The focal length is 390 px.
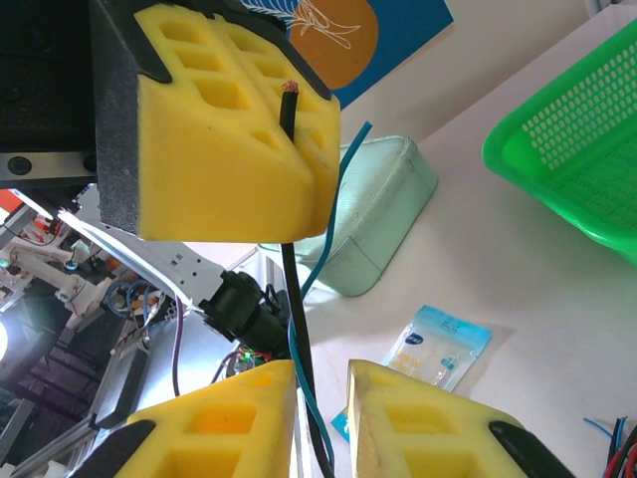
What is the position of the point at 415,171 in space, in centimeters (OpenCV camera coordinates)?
(14.7, -10.0, 58.2)

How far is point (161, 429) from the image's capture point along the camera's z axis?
0.202 feet

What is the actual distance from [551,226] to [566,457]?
0.24 meters

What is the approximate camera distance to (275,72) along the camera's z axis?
0.10 metres

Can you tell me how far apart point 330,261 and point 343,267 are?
21 millimetres

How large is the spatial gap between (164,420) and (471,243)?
486mm

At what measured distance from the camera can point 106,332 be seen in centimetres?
238.2

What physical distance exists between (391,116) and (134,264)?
53.9 centimetres

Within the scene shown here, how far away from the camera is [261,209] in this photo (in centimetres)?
7.7

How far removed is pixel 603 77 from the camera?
16.97 inches

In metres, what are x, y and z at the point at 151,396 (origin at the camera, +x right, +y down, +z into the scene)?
(-0.313, 0.300, 0.738)

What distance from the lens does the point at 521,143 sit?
0.45 m

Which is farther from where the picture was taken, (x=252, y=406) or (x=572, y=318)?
(x=572, y=318)

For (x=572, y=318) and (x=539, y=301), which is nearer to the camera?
(x=572, y=318)

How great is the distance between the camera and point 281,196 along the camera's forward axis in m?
0.08

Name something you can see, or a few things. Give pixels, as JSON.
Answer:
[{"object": "blue cable", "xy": [333, 209]}, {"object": "black cable", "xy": [297, 289]}]

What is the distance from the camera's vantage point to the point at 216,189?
3.02 inches

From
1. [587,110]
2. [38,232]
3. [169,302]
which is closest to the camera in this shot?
[587,110]
